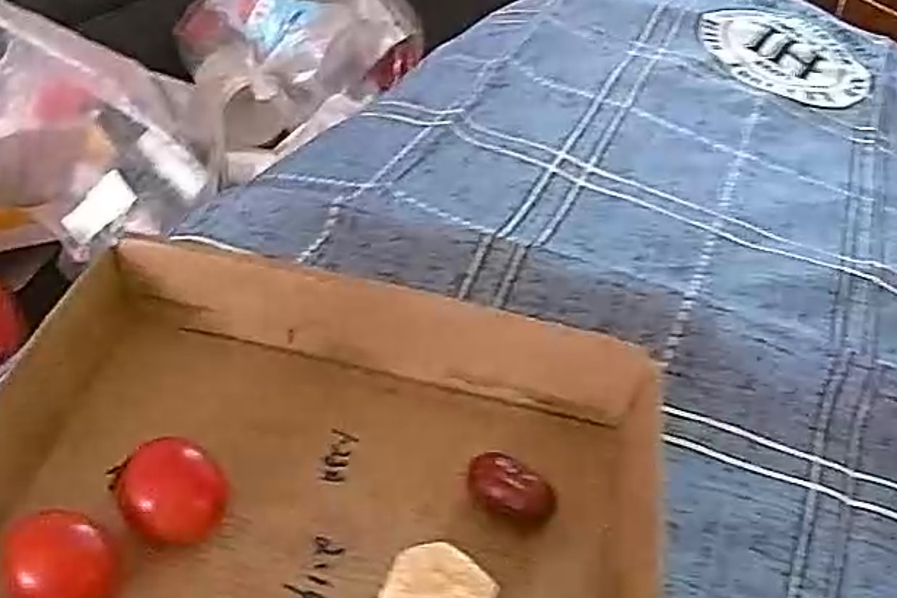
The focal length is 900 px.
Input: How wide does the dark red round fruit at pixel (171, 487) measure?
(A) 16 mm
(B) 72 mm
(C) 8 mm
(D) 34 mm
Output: (D)
